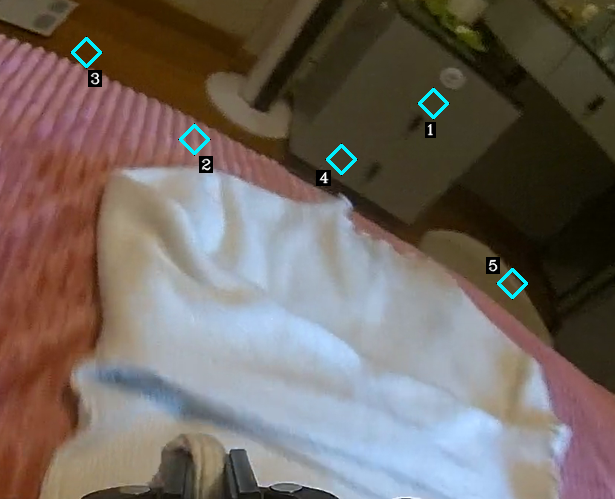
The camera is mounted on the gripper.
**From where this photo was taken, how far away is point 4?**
approximately 1.45 m

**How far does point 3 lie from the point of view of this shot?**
approximately 1.34 m

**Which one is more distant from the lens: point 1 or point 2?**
point 1

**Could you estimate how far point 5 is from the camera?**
approximately 1.87 m

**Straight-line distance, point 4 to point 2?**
approximately 1.04 m

